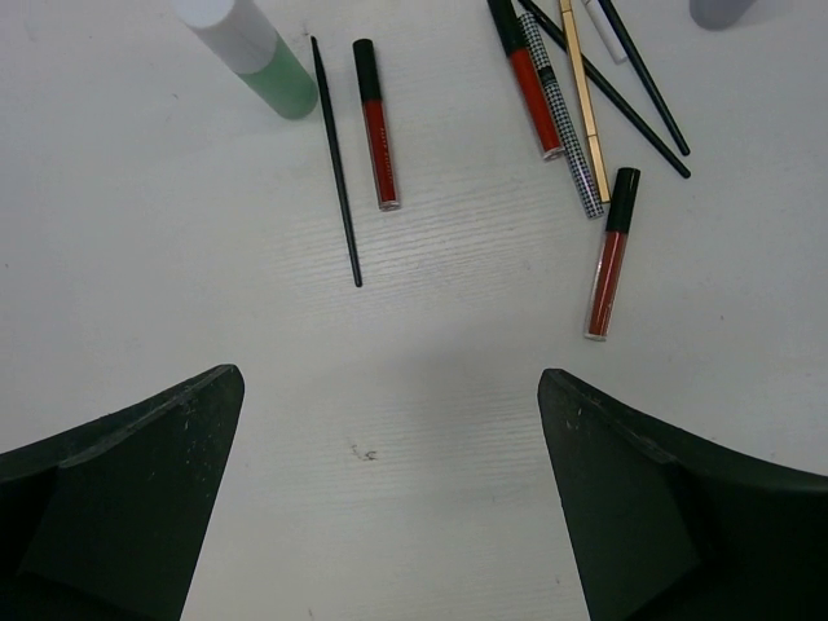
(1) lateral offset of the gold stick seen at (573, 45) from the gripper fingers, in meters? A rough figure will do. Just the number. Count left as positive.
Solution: -0.10
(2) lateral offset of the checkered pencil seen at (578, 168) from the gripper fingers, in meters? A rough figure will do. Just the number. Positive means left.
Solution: -0.11
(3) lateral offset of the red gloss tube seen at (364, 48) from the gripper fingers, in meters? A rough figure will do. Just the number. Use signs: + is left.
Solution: +0.02
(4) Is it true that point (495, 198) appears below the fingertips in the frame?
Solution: nope
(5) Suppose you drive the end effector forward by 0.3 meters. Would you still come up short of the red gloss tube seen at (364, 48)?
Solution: nope
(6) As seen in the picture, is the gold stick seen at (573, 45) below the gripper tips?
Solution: nope
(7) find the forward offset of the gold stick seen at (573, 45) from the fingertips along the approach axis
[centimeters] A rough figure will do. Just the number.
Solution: 23
